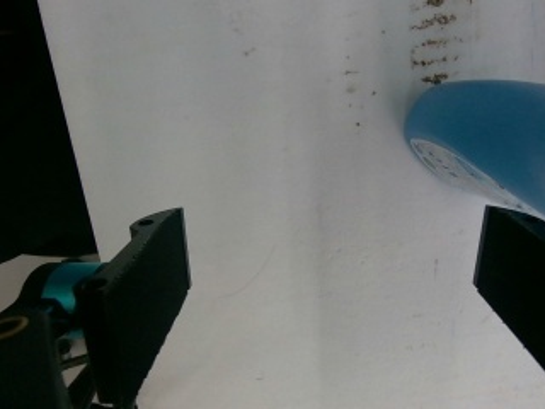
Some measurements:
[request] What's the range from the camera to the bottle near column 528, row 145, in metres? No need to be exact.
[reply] roughly 0.11 m
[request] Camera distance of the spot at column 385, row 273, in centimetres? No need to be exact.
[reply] roughly 26 cm
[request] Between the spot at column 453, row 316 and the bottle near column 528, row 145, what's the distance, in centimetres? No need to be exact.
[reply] roughly 19 cm
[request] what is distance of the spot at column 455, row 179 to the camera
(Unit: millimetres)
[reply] roughly 210 mm
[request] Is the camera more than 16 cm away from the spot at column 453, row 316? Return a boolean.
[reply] true
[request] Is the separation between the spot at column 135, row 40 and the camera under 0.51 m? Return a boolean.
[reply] true
